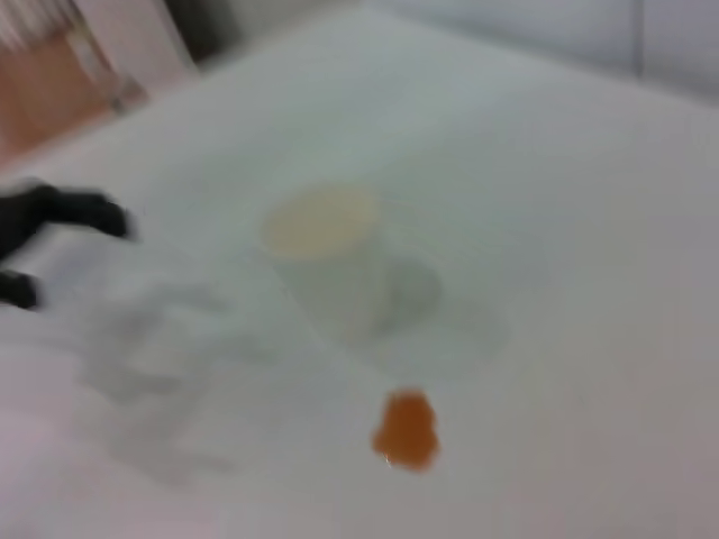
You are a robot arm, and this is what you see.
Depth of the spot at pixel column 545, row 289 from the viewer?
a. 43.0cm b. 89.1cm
a. 43.0cm
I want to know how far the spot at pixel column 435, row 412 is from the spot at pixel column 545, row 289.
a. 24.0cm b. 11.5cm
b. 11.5cm
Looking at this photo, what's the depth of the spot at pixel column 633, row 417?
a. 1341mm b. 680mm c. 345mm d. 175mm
c. 345mm
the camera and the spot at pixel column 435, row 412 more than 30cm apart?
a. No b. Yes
b. Yes
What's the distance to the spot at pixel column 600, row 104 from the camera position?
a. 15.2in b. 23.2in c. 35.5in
b. 23.2in
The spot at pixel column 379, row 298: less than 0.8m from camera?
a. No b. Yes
b. Yes
